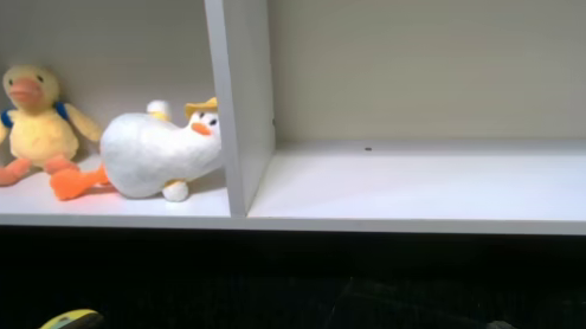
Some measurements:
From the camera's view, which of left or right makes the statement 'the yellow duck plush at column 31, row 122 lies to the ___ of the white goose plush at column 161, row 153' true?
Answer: left
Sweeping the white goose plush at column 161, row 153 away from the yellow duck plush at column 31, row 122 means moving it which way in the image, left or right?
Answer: right
